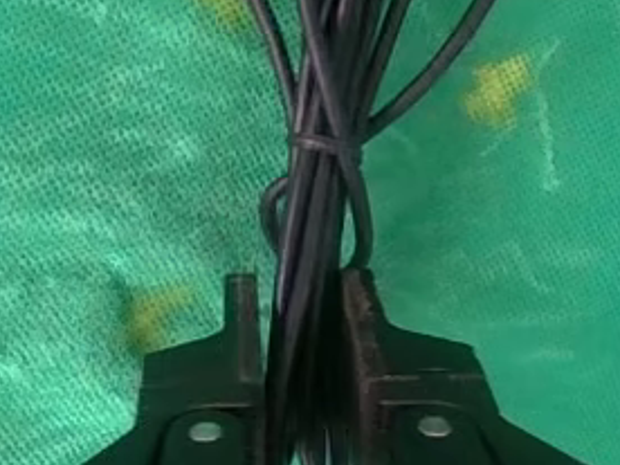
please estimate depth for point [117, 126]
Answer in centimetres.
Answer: It's roughly 16.6 cm from the lens.
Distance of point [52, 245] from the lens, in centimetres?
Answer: Its depth is about 16.6 cm.
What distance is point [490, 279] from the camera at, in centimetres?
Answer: 19.8 cm from the camera.
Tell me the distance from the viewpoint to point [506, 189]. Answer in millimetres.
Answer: Maybe 195 mm.
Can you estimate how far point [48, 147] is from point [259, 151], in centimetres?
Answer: About 3.7 cm, straight-line.
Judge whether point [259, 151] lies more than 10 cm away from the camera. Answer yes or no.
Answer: Yes
